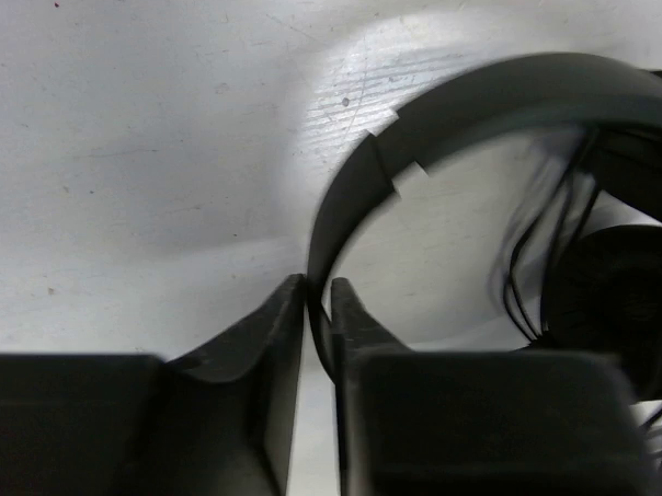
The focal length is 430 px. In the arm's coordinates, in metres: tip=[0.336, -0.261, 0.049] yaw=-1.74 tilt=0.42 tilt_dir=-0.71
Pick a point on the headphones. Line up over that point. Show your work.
Headphones: pixel (516, 91)
Spot straight below the gripper: (303, 242)
Error right in the image ~ 0.041 m
Error up in the image ~ 0.069 m
Image right, in the arm's axes = (cos(yaw), sin(yaw)) = (cos(-1.74), sin(-1.74)) = (-0.168, -0.986)
Image up, in the arm's axes = (-sin(yaw), cos(yaw)) = (0.986, -0.168)
Move = error right * image right + error up * image up = 0.041 * (-0.168, -0.986) + 0.069 * (0.986, -0.168) = (0.061, -0.052) m
Goal = tip + move = (0.336, -0.261) + (0.061, -0.052) = (0.397, -0.313) m
Distance to move = sqrt(0.061**2 + (-0.052)**2) = 0.080 m
Lined up before moving (within 0.02 m)? 0.080 >= 0.02, so no
